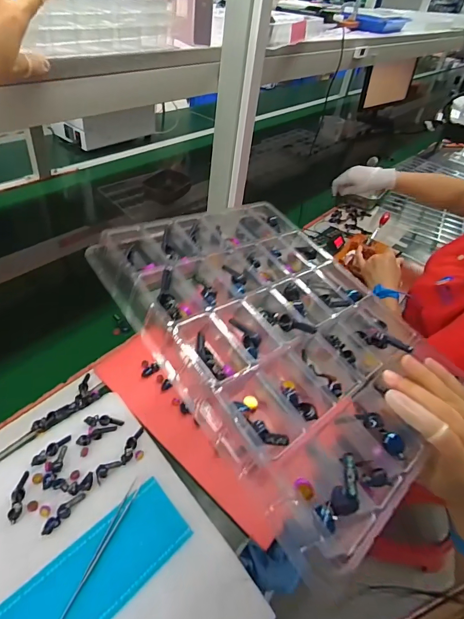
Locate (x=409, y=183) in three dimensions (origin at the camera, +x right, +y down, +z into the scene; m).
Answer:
(0.543, -0.396, 1.108)

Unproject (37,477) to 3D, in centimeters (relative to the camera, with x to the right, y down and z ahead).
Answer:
(-25.0, 20.9, 48.2)

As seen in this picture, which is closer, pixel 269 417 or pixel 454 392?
pixel 269 417

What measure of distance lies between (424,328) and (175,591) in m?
0.542

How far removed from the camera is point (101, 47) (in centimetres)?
33.5

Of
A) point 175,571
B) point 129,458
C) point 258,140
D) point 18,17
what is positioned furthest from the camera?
point 258,140

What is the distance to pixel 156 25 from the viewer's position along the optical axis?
0.362m

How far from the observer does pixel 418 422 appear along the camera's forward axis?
0.284 meters

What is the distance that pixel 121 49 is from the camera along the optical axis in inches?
13.78

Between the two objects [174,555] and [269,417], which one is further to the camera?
[174,555]

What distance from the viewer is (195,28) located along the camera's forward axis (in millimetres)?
407

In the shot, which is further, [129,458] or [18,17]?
[129,458]

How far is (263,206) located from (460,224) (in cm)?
91.1

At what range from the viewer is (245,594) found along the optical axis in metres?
0.433

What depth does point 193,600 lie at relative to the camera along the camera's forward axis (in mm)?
435

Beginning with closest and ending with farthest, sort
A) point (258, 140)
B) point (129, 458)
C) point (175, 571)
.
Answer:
point (175, 571), point (129, 458), point (258, 140)

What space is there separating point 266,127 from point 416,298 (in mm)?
979

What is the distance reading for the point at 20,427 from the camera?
52.7 centimetres

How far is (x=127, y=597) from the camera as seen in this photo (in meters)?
0.429

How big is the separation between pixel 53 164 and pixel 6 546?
1.245 m

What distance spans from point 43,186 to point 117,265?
39.89 inches

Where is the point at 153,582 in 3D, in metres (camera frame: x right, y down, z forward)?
(-0.090, 0.296, 0.440)

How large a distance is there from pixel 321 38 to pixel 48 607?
2.899 ft
